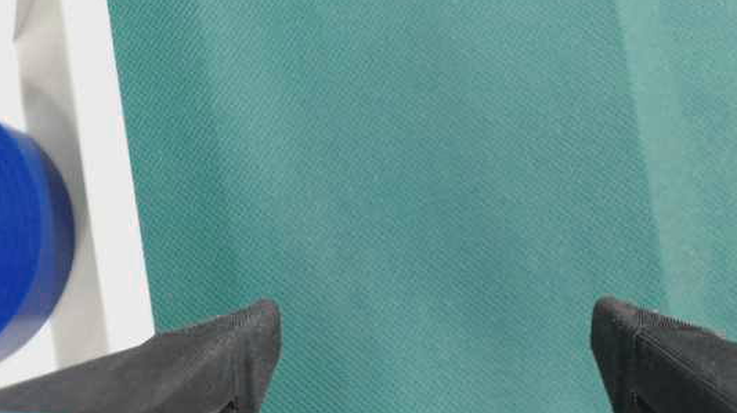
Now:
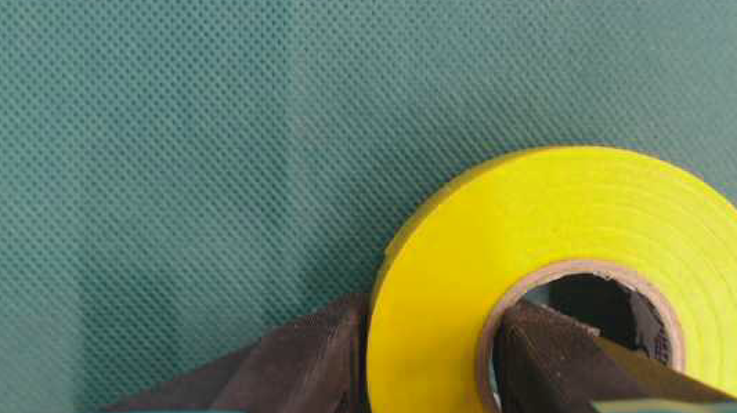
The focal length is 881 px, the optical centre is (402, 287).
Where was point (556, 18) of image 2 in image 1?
out of view
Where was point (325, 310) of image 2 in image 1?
on the gripper
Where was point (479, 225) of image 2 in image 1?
out of view
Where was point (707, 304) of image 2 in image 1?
out of view
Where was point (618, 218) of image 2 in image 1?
out of view
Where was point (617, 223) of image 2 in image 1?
out of view
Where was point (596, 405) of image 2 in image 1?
on the gripper
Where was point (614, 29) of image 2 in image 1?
out of view
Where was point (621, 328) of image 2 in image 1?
out of view
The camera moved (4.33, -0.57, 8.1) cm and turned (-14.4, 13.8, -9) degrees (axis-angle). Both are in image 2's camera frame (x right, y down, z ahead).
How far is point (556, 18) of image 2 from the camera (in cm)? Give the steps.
In image 1: out of view, so can't triangulate
Depth: about 16.2 cm
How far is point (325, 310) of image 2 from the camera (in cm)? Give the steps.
In image 1: it moves with the camera, so can't triangulate
Depth: about 14.1 cm
